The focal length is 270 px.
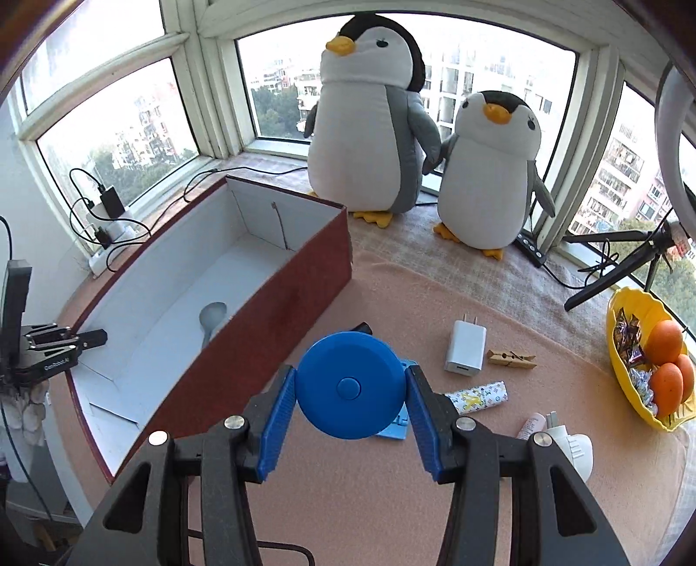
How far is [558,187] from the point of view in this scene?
26.1 cm

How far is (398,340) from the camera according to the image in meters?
0.272

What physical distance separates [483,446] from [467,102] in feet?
1.057

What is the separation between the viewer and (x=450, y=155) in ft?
0.908

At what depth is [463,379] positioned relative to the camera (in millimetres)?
243

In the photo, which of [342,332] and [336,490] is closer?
[342,332]

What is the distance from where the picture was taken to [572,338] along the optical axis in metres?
0.255

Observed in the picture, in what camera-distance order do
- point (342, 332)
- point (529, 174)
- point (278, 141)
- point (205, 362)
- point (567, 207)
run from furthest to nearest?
point (278, 141) → point (567, 207) → point (529, 174) → point (205, 362) → point (342, 332)

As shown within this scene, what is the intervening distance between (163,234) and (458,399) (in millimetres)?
363

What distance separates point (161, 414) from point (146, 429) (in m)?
0.016

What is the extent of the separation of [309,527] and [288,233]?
325 millimetres

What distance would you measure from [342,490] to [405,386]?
15.3cm

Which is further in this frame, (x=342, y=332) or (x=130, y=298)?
(x=130, y=298)

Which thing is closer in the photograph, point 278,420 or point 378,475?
point 278,420

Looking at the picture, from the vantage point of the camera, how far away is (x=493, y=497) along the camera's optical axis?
0.146 feet

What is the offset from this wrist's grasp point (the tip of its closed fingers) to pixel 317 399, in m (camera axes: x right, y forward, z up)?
(-0.015, -0.019, -0.006)

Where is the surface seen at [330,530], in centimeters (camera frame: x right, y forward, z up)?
(-1.6, 17.0, -19.7)

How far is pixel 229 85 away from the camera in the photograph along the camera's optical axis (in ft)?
1.371

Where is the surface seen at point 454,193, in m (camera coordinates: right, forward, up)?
(0.132, 0.298, 0.137)

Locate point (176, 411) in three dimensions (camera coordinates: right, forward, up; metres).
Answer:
(-0.121, 0.148, -0.076)

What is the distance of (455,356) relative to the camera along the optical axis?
0.235 metres

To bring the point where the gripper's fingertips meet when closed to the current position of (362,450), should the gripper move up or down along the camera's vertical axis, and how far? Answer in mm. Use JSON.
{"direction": "down", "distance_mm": 94}

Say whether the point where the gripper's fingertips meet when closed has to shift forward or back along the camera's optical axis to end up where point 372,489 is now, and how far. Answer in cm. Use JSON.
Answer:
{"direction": "forward", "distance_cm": 6.2}

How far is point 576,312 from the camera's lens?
0.276m

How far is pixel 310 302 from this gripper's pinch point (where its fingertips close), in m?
0.139

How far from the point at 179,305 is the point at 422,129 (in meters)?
0.388

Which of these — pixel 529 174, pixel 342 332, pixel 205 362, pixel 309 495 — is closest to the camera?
pixel 342 332
